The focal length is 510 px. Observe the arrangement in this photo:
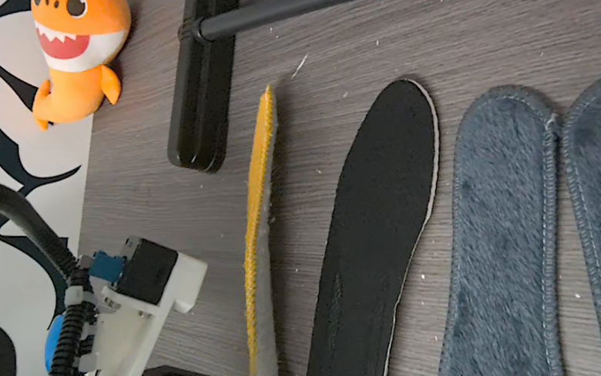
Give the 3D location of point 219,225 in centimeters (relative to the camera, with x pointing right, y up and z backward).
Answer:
(-6.8, -2.9, -47.8)

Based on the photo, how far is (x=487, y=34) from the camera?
276 millimetres

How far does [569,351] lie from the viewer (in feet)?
0.77

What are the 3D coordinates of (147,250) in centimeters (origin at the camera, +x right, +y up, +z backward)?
(-8.6, -3.2, -32.2)

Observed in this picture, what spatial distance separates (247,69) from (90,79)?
29.5 cm

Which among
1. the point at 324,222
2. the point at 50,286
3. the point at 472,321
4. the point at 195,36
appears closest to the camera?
the point at 472,321

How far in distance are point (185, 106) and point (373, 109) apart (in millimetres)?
198

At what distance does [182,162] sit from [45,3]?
295 mm

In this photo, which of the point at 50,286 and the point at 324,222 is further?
the point at 50,286

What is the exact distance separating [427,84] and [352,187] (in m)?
0.08

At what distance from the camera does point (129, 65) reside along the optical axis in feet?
2.19

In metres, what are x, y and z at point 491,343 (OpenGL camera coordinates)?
(0.099, -0.074, -0.260)

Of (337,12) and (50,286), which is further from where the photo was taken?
(50,286)

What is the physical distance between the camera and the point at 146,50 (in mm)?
635

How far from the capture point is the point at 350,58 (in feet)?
1.19

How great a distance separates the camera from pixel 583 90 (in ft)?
0.76

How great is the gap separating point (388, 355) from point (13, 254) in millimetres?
618

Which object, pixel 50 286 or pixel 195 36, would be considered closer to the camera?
pixel 195 36

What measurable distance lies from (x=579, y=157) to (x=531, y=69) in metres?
0.05

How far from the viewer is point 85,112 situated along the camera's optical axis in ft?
2.35

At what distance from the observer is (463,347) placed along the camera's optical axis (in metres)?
0.27

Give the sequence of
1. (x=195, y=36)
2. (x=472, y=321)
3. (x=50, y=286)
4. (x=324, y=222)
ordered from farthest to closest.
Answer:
(x=50, y=286), (x=195, y=36), (x=324, y=222), (x=472, y=321)

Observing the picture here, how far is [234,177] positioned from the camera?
0.47 metres
